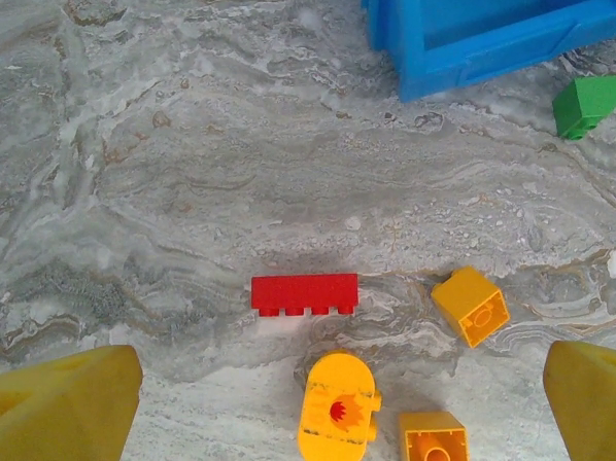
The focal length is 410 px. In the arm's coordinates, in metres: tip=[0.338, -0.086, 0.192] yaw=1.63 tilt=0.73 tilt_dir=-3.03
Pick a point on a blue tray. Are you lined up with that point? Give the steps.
Blue tray: pixel (484, 55)
Going straight down, the gripper lands at: (353, 345)
Gap right in the image ~ 0.083 m
Gap up in the image ~ 0.171 m
Image right, in the arm's axes = (cos(yaw), sin(yaw)) = (cos(1.63), sin(1.63)) = (-0.059, 0.998)
Image up, in the arm's axes = (-sin(yaw), cos(yaw)) = (-0.998, -0.059)
Move = gap right * image right + gap up * image up = 0.083 * (-0.059, 0.998) + 0.171 * (-0.998, -0.059) = (-0.176, 0.073) m
Goal = tip + move = (0.338, -0.086) + (-0.176, 0.073) = (0.162, -0.013) m
Length of the move = sqrt((-0.176)**2 + 0.073**2) = 0.191 m
Lined up (within 0.02 m)? 0.191 >= 0.02, so no
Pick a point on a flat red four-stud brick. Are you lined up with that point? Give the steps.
Flat red four-stud brick: pixel (304, 294)
Going straight down, the gripper lands at: (353, 345)
Gap right in the image ~ -0.028 m
Gap up in the image ~ 0.030 m
Image right, in the arm's axes = (cos(yaw), sin(yaw)) = (cos(1.63), sin(1.63)) = (-0.059, 0.998)
Image up, in the arm's axes = (-sin(yaw), cos(yaw)) = (-0.998, -0.059)
Move = gap right * image right + gap up * image up = -0.028 * (-0.059, 0.998) + 0.030 * (-0.998, -0.059) = (-0.028, -0.030) m
Goal = tip + move = (0.338, -0.086) + (-0.028, -0.030) = (0.310, -0.116) m
Length of the move = sqrt((-0.028)**2 + (-0.030)**2) = 0.041 m
Lined up (within 0.02 m)? 0.041 >= 0.02, so no
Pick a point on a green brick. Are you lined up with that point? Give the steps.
Green brick: pixel (587, 104)
Going straight down, the gripper lands at: (353, 345)
Gap right in the image ~ 0.155 m
Gap up in the image ~ 0.151 m
Image right, in the arm's axes = (cos(yaw), sin(yaw)) = (cos(1.63), sin(1.63)) = (-0.059, 0.998)
Image up, in the arm's axes = (-sin(yaw), cos(yaw)) = (-0.998, -0.059)
Move = gap right * image right + gap up * image up = 0.155 * (-0.059, 0.998) + 0.151 * (-0.998, -0.059) = (-0.160, 0.146) m
Goal = tip + move = (0.338, -0.086) + (-0.160, 0.146) = (0.178, 0.060) m
Length of the move = sqrt((-0.160)**2 + 0.146**2) = 0.217 m
Lined up (within 0.02 m)? 0.217 >= 0.02, so no
